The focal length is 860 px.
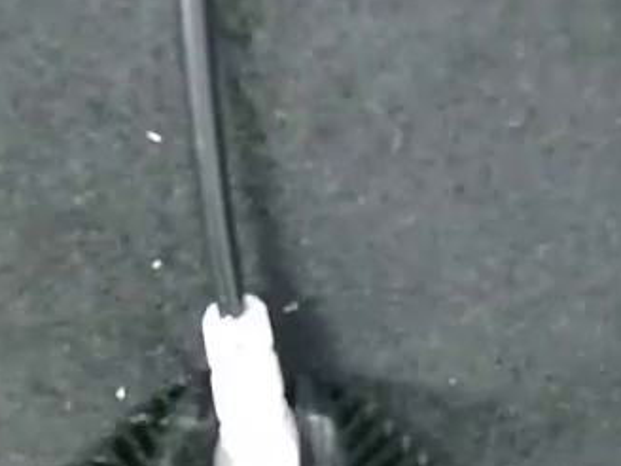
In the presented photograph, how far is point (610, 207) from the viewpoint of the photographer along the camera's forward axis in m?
0.104

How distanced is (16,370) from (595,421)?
0.080 m

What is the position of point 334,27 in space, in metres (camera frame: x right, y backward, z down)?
(0.003, -0.097, -0.023)

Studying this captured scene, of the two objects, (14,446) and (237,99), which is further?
(14,446)

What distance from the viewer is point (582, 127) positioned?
0.100 metres

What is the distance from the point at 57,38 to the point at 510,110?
0.171 ft

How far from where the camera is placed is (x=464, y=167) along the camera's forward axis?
103 mm

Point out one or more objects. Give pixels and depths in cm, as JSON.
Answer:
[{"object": "white plug", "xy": [258, 465], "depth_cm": 11.1}]

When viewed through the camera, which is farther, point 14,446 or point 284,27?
point 14,446

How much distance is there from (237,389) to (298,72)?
0.039 metres

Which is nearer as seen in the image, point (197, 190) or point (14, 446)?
point (197, 190)

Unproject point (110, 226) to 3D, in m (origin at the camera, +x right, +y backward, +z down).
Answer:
(-0.025, -0.108, -0.001)

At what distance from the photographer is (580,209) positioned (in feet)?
0.342

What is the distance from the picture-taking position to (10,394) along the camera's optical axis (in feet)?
0.394

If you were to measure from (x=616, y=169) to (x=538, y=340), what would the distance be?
2.5cm

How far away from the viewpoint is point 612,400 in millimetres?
115

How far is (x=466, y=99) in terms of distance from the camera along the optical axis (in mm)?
99

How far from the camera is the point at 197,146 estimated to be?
0.099 metres
